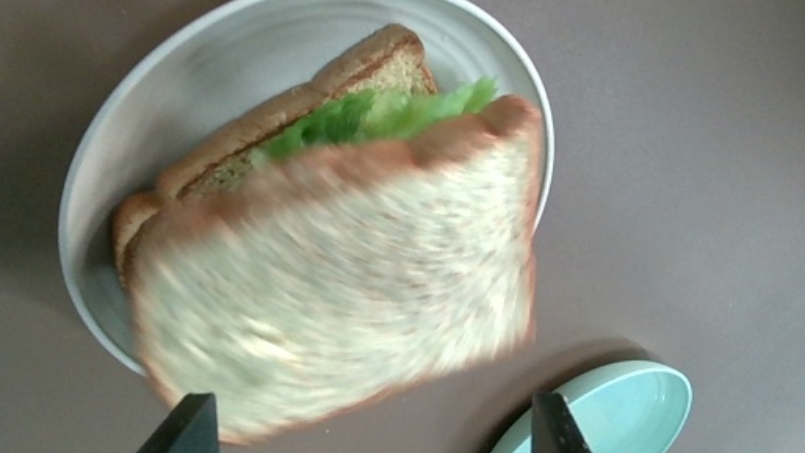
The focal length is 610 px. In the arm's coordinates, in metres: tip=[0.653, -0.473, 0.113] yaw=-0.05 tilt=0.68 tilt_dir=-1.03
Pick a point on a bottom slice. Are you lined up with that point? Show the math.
Bottom slice: pixel (360, 74)
Where the gripper would land if lowered vertically: (325, 299)
Error right in the image ~ 0.037 m
Error up in the image ~ 0.048 m
Image right, in the arm's axes = (cos(yaw), sin(yaw)) = (cos(-0.05), sin(-0.05)) = (0.999, -0.050)
Image up, in the arm's axes = (-sin(yaw), cos(yaw)) = (0.050, 0.999)
Move = error right * image right + error up * image up = 0.037 * (0.999, -0.050) + 0.048 * (0.050, 0.999) = (0.039, 0.046) m
New position = tip + move = (0.653, -0.473) + (0.039, 0.046) = (0.692, -0.427) m
Distance to move = sqrt(0.039**2 + 0.046**2) = 0.060 m
Lined up (within 0.02 m)? 0.060 >= 0.02, so no
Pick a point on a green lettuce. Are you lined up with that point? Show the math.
Green lettuce: pixel (378, 113)
Where the gripper would land if lowered vertically: (325, 299)
Error right in the image ~ 0.039 m
Error up in the image ~ 0.035 m
Image right, in the arm's axes = (cos(yaw), sin(yaw)) = (cos(-0.05), sin(-0.05)) = (0.999, -0.050)
Image up, in the arm's axes = (-sin(yaw), cos(yaw)) = (0.050, 0.999)
Move = error right * image right + error up * image up = 0.039 * (0.999, -0.050) + 0.035 * (0.050, 0.999) = (0.041, 0.033) m
New position = tip + move = (0.653, -0.473) + (0.041, 0.033) = (0.694, -0.440) m
Distance to move = sqrt(0.041**2 + 0.033**2) = 0.053 m
Lined up (within 0.02 m)? 0.053 >= 0.02, so no
